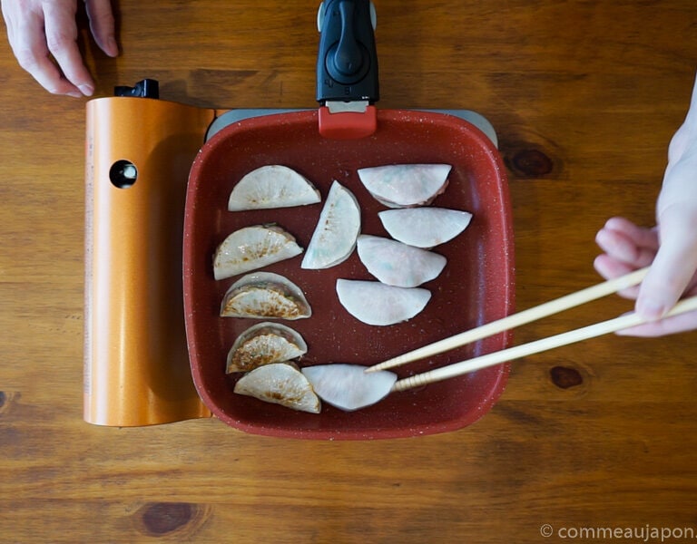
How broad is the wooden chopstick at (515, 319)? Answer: 0.9 centimeters
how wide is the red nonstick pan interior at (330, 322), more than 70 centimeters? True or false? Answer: false
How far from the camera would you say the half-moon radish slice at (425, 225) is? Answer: 66.9 centimeters
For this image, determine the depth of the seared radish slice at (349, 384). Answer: 66.0 centimeters
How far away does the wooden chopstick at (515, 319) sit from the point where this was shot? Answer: 60.1 centimeters
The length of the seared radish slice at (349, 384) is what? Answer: 7.4 centimeters
